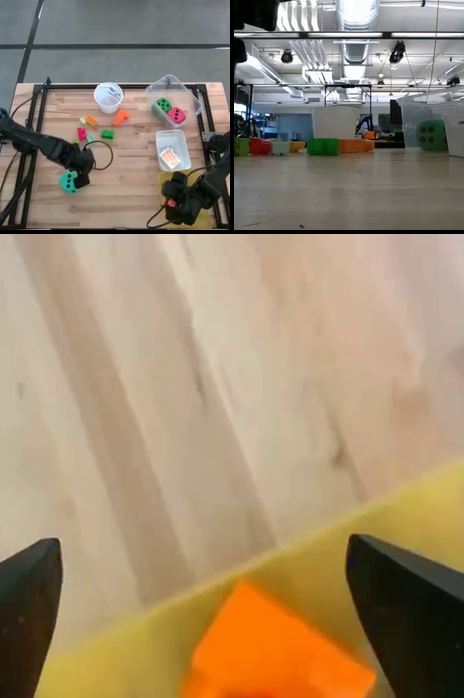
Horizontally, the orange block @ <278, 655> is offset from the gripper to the right.
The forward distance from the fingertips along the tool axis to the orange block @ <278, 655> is 4.8 cm.
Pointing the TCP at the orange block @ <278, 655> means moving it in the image down.
